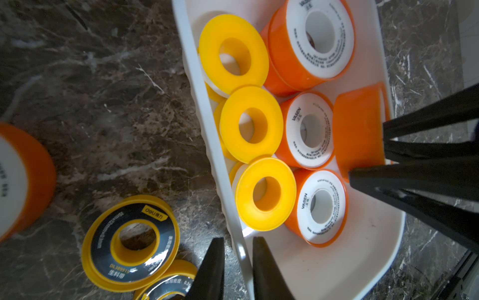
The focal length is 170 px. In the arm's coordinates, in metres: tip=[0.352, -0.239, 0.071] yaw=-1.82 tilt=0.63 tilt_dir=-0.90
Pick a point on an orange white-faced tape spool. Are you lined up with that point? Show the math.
Orange white-faced tape spool: pixel (316, 220)
Going straight down, the gripper lands at: (237, 244)
Gap right in the picture: about 0.102 m
Gap up in the picture: about -0.015 m (as if seen from straight overhead; perspective puts the point's pixel above the landing spot)
Picture right, in the arm's axes = (cos(yaw), sin(yaw)) = (cos(-1.82), sin(-1.82)) = (-0.247, -0.969)
Picture up, in the arm's axes = (-sin(yaw), cos(yaw)) = (0.969, -0.247)
Move = gap right * picture right + gap up * picture up = 0.102 * (-0.247, -0.969) + (-0.015) * (0.969, -0.247) = (-0.040, -0.095) m
New position = tip + move = (0.352, -0.239) + (-0.040, -0.095) = (0.312, -0.334) m
Length of the move = sqrt((-0.040)^2 + (-0.095)^2) = 0.103 m
Lined up (within 0.02 m)? 0.103 >= 0.02, so no
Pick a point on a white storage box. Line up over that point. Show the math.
White storage box: pixel (336, 272)
Going straight down, the gripper lands at: (237, 244)
Gap right in the picture: about 0.098 m
Gap up in the picture: about -0.048 m
Picture right, in the arm's axes = (cos(yaw), sin(yaw)) = (cos(-1.82), sin(-1.82)) = (-0.247, -0.969)
Picture up, in the arm's axes = (-sin(yaw), cos(yaw)) = (0.969, -0.247)
Move = gap right * picture right + gap up * picture up = 0.098 * (-0.247, -0.969) + (-0.048) * (0.969, -0.247) = (-0.071, -0.083) m
New position = tip + move = (0.352, -0.239) + (-0.071, -0.083) = (0.281, -0.322) m
Length of the move = sqrt((-0.071)^2 + (-0.083)^2) = 0.109 m
Lined up to begin with (within 0.02 m)? 0.109 >= 0.02, so no
